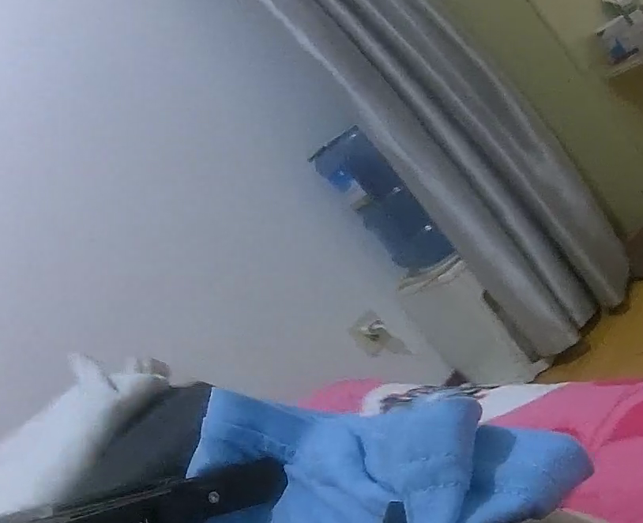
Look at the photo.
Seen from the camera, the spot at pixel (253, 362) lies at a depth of 4.3ft.
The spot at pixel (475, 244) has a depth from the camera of 4.2ft.
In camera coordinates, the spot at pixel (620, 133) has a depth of 4.7ft.
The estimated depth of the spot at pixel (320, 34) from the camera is 4.2ft.
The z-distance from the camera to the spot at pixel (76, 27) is 4.3ft.
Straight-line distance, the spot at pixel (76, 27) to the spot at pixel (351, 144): 2.5ft.
